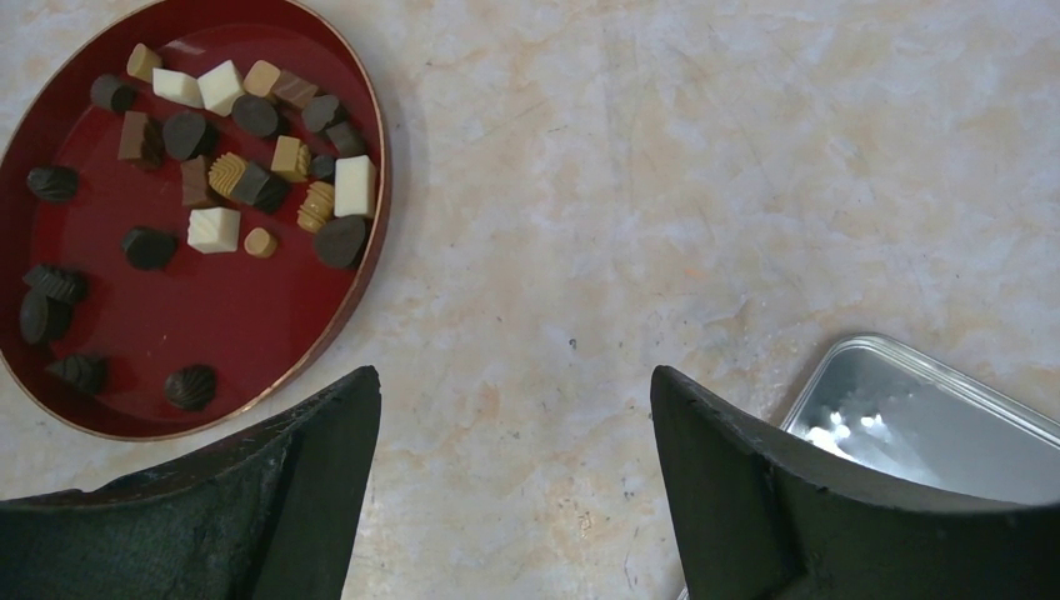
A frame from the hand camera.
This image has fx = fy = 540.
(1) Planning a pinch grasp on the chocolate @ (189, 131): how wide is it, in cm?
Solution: Roughly 3.6 cm.
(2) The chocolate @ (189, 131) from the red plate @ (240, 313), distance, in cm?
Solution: Roughly 12.6 cm.
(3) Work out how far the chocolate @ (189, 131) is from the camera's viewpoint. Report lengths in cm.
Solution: Roughly 35.2 cm.
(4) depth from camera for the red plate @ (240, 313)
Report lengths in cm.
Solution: Roughly 34.1 cm.
